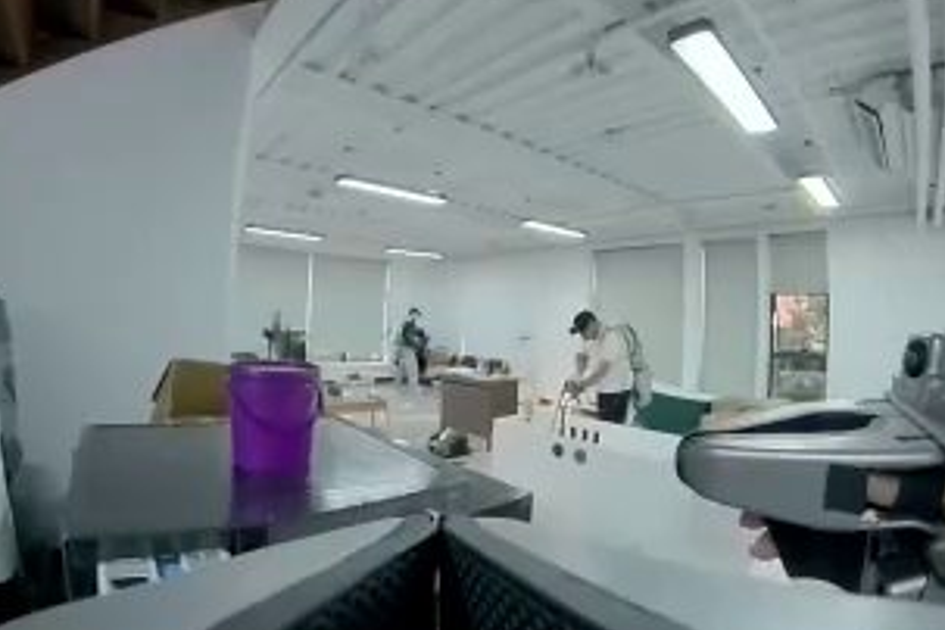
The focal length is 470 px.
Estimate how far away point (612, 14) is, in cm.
185.1
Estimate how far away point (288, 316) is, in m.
6.392
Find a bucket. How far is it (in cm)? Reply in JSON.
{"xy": [276, 397], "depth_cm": 73.3}
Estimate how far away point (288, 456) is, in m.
0.743
